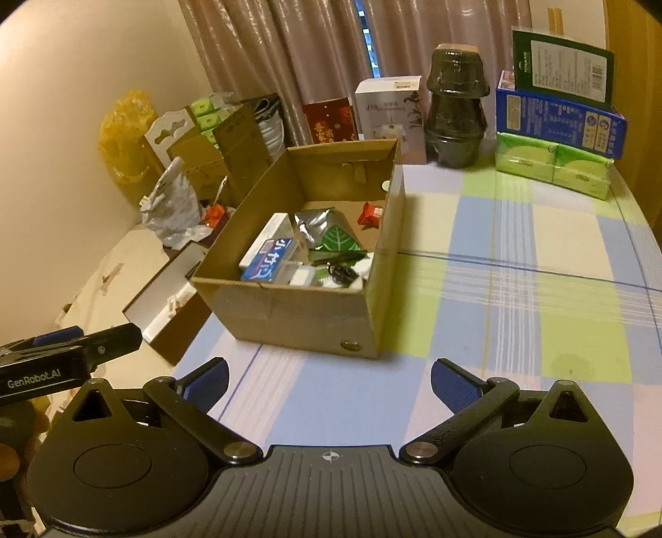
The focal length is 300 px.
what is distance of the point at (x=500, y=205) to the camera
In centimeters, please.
49.8

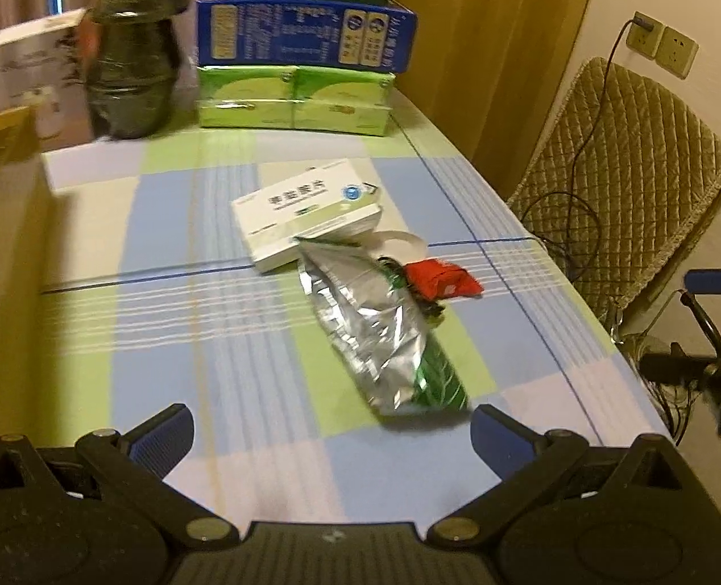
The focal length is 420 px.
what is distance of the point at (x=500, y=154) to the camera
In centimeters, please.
100.3

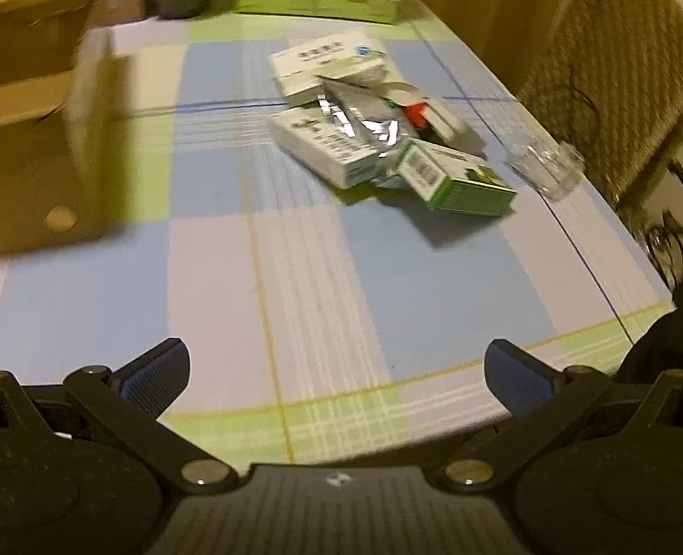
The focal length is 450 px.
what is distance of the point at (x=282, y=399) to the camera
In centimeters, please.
28.2

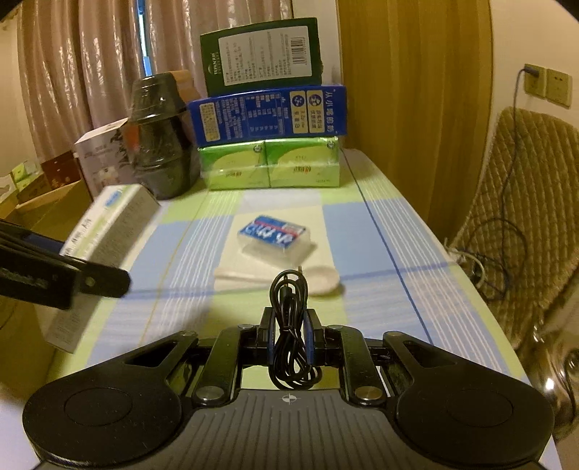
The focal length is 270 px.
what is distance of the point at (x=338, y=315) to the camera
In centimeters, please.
27.0

